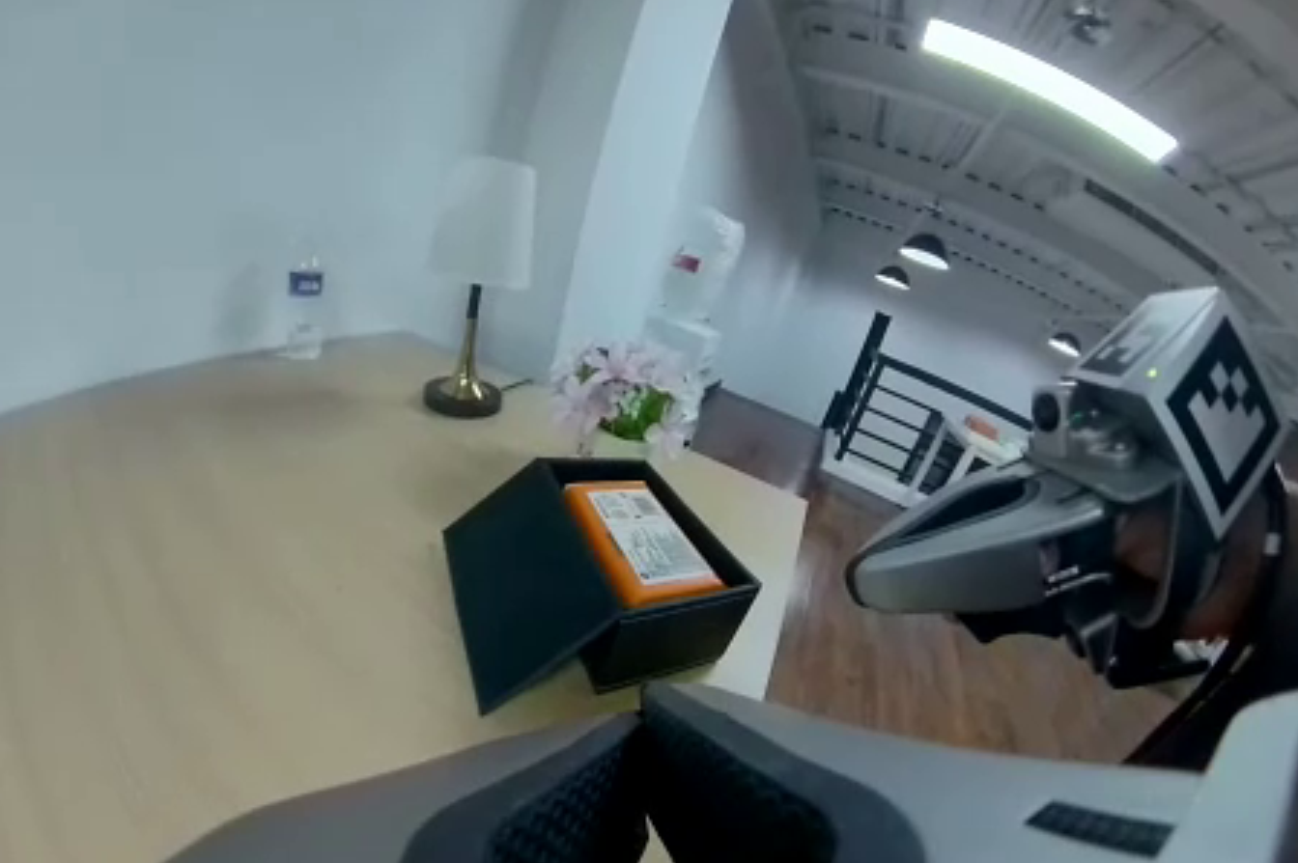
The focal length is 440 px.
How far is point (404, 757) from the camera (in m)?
0.220
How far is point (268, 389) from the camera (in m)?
0.556
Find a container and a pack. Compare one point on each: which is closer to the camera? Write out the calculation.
Container: at (679, 629), depth: about 30.3 cm
Pack: at (644, 540), depth: about 35.3 cm
Depths: 30.3 < 35.3
Closer to the camera: container
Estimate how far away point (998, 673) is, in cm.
156.0
